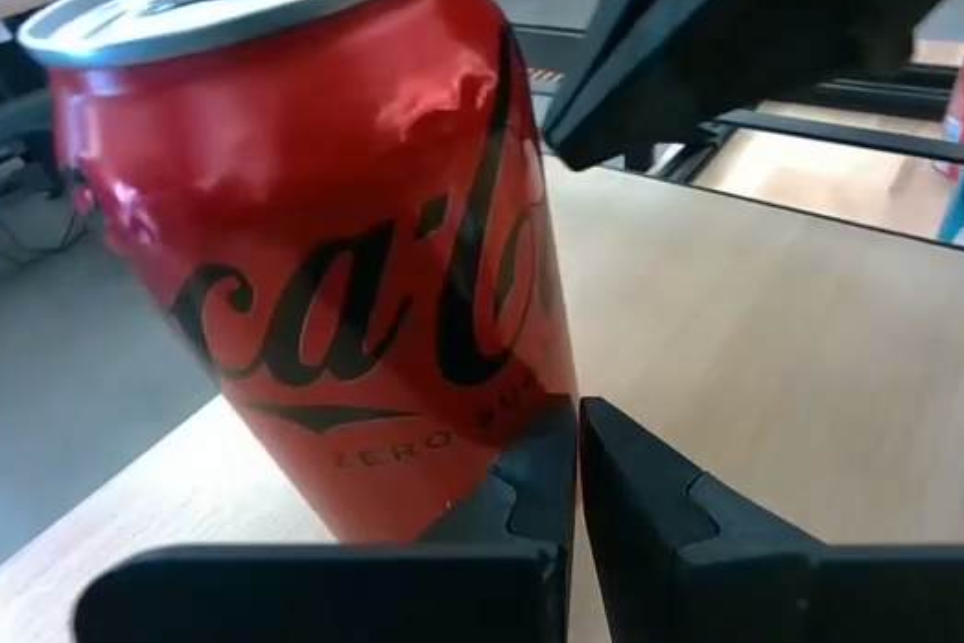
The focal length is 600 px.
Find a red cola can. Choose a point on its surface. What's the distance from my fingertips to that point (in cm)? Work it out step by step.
Where the fingertips would meet: at (576, 421), depth ≈ 11.0 cm
Red cola can: at (301, 142), depth ≈ 6.5 cm
Forward = object depth - fingertip depth = 6.5 - 11.0 = -4.5 cm
Right of the fingertips ≈ -3.4 cm
Down from the fingertips ≈ -3.8 cm
Straight-line distance = √(forward² + right² + down²) = √((-4.5)² + (-3.4)² + (-3.8)²) = 6.8 cm
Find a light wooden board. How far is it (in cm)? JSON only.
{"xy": [793, 336], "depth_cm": 17.3}
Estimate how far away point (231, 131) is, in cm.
6.4
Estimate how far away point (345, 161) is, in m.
0.067
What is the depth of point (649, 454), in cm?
7.9
